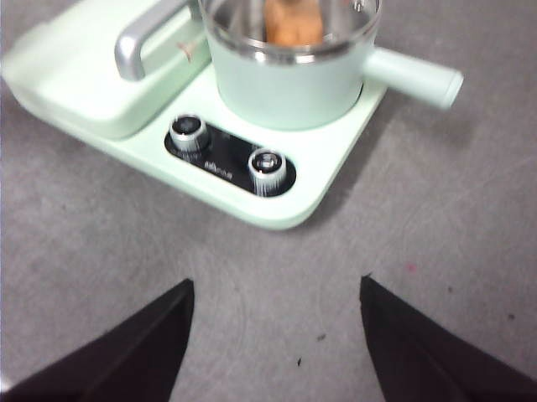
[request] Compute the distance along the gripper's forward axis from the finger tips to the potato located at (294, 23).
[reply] ~0.257 m
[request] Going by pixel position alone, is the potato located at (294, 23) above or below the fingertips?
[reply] above
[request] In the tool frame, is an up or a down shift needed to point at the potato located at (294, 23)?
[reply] up
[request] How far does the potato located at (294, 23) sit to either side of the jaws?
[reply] right 0.016 m
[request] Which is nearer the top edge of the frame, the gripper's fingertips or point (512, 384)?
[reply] the gripper's fingertips
